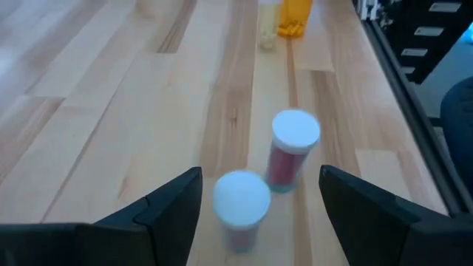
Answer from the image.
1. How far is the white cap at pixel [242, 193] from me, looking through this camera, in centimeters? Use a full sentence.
The white cap at pixel [242, 193] sits 10.5 centimeters from the camera.
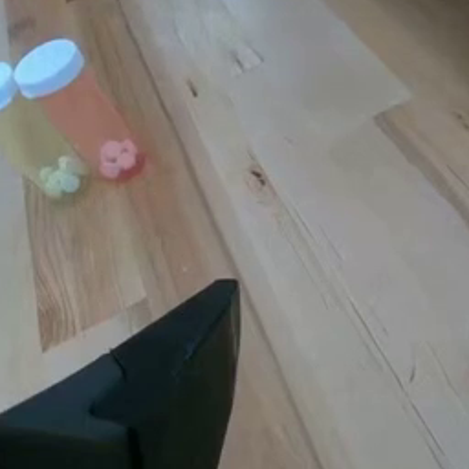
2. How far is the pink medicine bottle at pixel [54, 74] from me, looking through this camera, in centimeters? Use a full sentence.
The pink medicine bottle at pixel [54, 74] sits 22.3 centimeters from the camera.
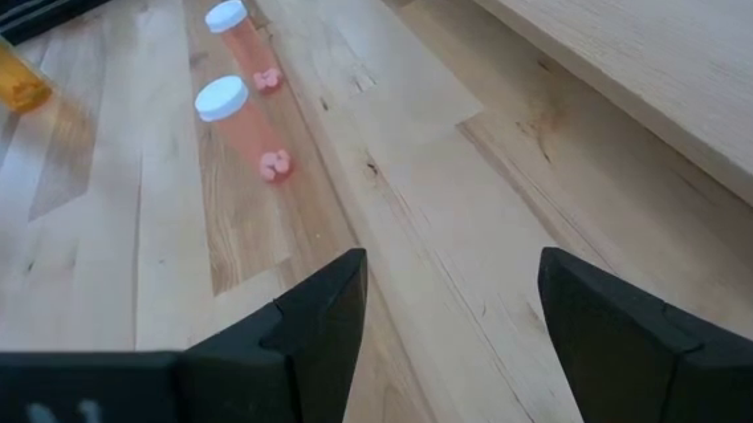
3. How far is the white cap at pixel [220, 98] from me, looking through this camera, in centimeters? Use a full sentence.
The white cap at pixel [220, 98] sits 21.7 centimeters from the camera.
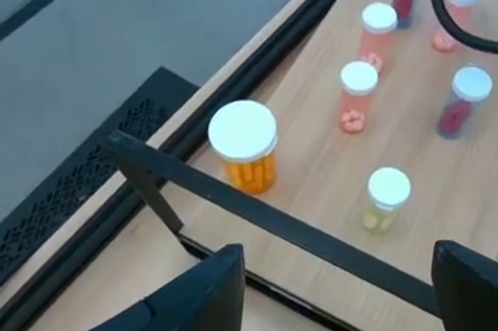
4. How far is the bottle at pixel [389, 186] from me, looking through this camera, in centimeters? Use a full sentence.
The bottle at pixel [389, 186] sits 28.3 centimeters from the camera.
